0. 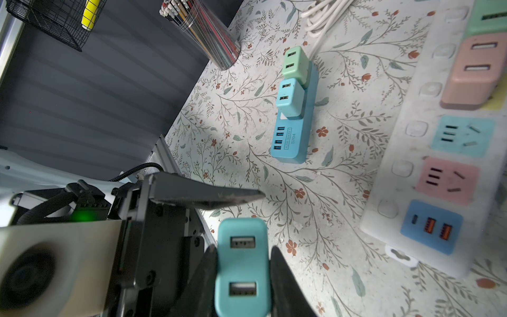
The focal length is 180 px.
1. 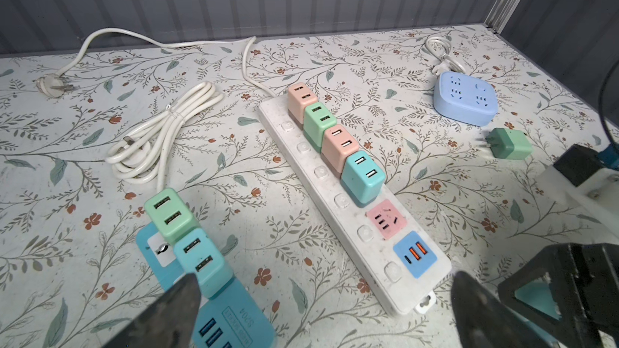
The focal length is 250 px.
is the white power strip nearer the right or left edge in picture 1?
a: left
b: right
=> b
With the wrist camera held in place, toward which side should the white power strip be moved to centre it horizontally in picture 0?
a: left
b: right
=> a
